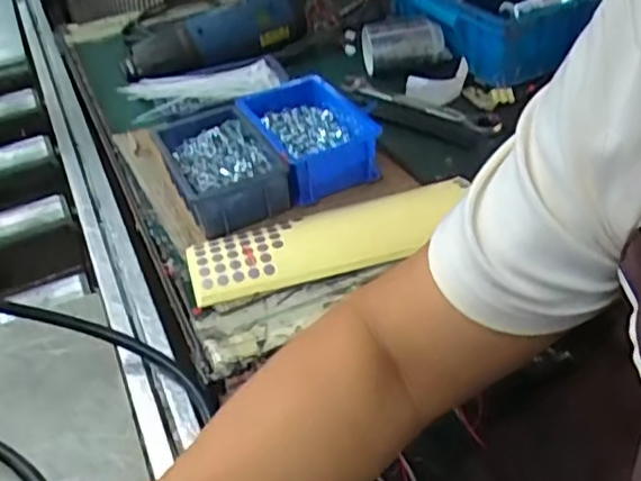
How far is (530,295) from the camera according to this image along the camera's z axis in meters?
0.299

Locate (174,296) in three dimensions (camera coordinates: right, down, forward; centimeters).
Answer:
(-12.5, 4.8, 58.5)

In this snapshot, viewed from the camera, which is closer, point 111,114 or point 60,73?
point 111,114

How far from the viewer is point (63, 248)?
0.789 m

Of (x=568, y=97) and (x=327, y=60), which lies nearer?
(x=568, y=97)

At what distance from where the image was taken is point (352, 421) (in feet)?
1.090

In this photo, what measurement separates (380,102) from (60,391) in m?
0.486

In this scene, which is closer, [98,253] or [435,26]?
[98,253]

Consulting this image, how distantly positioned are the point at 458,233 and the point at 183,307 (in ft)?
1.005

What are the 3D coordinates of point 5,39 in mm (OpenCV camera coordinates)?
(-565, -360, 1226)

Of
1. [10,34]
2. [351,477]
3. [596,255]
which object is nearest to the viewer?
[596,255]

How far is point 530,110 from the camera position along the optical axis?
30.9 cm

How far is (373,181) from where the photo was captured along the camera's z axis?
26.44 inches

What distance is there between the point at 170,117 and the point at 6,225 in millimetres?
209

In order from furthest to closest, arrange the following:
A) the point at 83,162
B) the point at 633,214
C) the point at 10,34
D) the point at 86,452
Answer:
1. the point at 10,34
2. the point at 83,162
3. the point at 86,452
4. the point at 633,214

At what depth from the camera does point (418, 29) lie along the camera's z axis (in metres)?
0.867

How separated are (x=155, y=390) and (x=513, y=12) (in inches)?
25.08

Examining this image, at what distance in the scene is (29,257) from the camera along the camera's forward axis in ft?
2.566

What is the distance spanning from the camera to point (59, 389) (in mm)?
525

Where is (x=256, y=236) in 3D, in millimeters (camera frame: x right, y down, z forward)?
(-56, -3, 606)

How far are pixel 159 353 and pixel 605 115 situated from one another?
1.256 ft

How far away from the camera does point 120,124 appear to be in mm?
872

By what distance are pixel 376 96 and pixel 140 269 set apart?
369 millimetres
